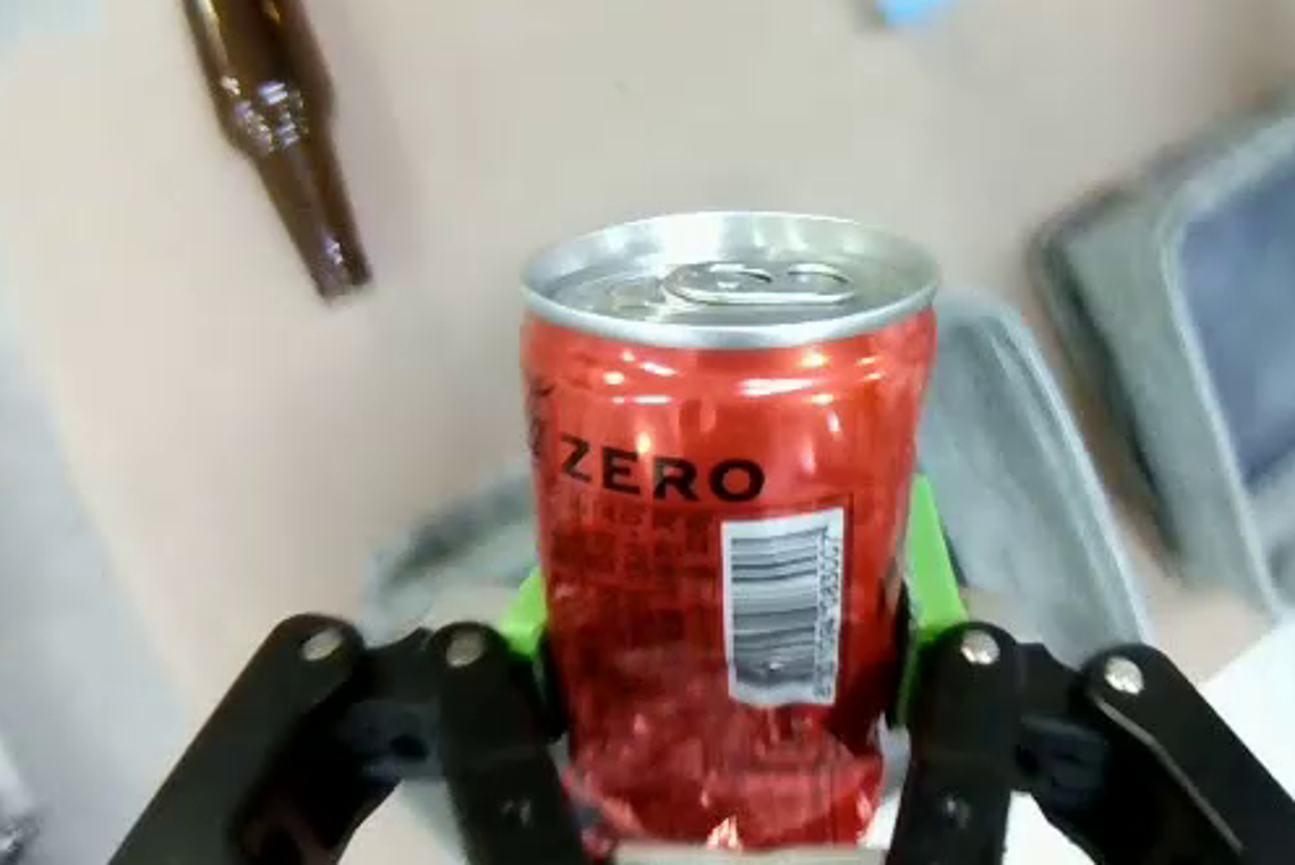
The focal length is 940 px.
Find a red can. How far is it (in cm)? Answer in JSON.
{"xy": [729, 364], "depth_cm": 9.7}
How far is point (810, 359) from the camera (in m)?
0.099
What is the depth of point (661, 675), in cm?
10.9
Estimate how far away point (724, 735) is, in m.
0.110
